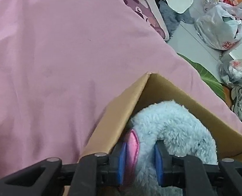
What's the as-the-crow-flies distance from the fluffy light-blue plush toy seen at (179, 129) to the pink bed sheet seen at (12, 30) (inches)? A rough figure will do. Use a full sentence.

Taking depth into account, the fluffy light-blue plush toy seen at (179, 129) and the pink bed sheet seen at (12, 30) are 9 in apart.

From this vantage point, how far off is the fluffy light-blue plush toy seen at (179, 129) (inches)? A rough figure will do. Use a full sentence.

The distance between the lens and the fluffy light-blue plush toy seen at (179, 129) is 6 in.

If you measured straight from pixel (183, 88) to pixel (207, 195) with a ruler, what would you get (inches)? A rough figure will do. Use a full sentence.

Measured point to point, pixel (183, 88) and pixel (207, 195) are 11 in apart.

